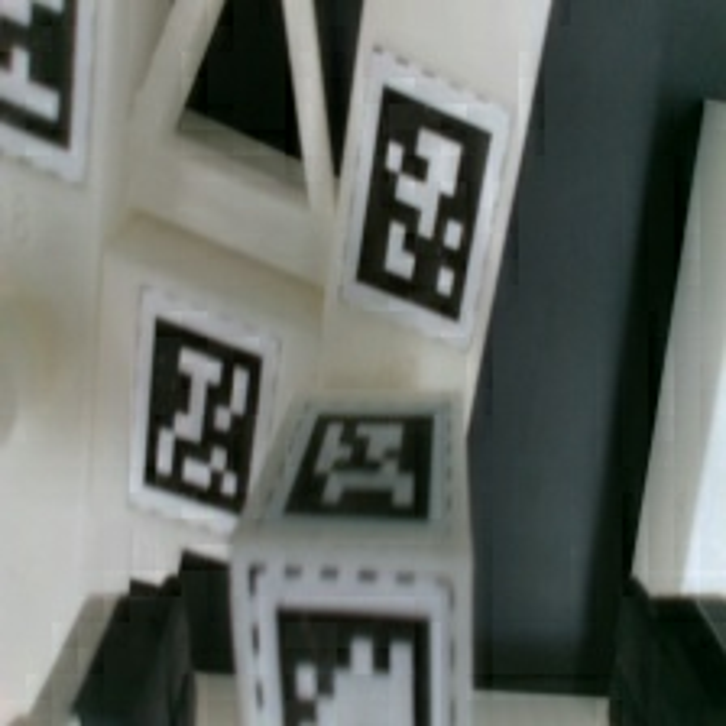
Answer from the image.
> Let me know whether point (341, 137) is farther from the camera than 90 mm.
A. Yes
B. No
A
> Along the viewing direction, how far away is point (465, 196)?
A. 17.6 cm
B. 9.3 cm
B
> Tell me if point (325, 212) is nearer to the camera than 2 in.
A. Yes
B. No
B
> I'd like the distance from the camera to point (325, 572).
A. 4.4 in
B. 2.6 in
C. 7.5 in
B
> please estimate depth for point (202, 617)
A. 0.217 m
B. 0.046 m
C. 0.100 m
A
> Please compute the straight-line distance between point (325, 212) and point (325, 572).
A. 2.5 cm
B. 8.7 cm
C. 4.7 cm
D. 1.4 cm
C
